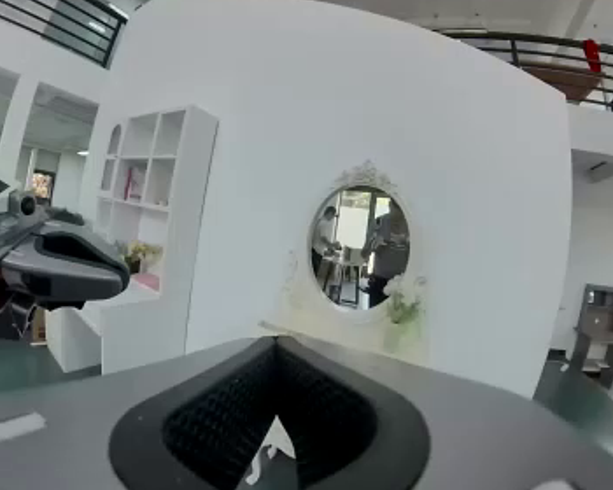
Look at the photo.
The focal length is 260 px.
The picture puts pixel (449, 149) at a depth of 41.4 inches.
For pixel (366, 142) versus pixel (268, 160), the deeper object is pixel (268, 160).
The picture puts pixel (305, 233) at a depth of 50.8 inches.
